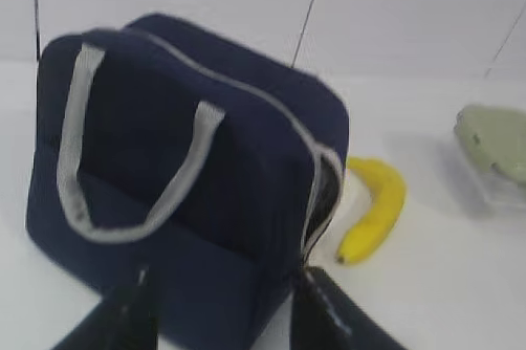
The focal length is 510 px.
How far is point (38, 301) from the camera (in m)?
0.40
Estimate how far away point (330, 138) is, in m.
0.35
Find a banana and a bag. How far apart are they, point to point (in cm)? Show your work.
Banana: at (381, 179), depth ~ 59.0 cm
Bag: at (191, 154), depth ~ 31.4 cm
Gap across the image ~ 20.6 cm
Depth gap = 59.0 - 31.4 = 27.6 cm
Distance = sqrt(gap across the image**2 + depth gap**2) = sqrt(20.6**2 + 27.6**2) = 34.4 cm
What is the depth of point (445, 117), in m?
0.80
